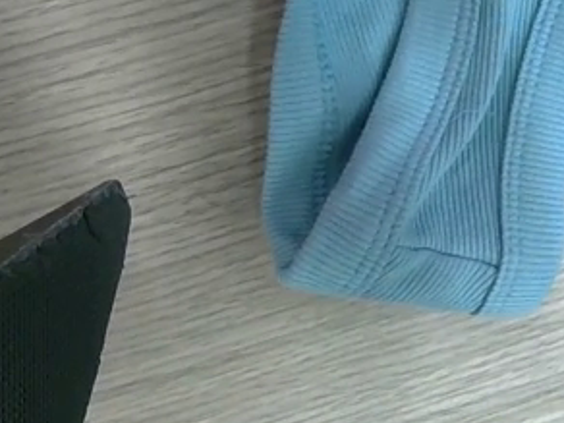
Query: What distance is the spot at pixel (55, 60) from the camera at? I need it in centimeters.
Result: 19.4 centimeters.
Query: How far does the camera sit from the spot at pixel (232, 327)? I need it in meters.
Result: 0.210 meters.
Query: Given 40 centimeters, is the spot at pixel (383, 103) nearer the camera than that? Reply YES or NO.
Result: YES.
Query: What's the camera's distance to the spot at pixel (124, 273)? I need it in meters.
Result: 0.206 meters.
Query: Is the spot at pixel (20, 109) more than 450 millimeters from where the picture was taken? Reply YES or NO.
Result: NO.
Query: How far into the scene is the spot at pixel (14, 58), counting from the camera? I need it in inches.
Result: 7.6 inches.
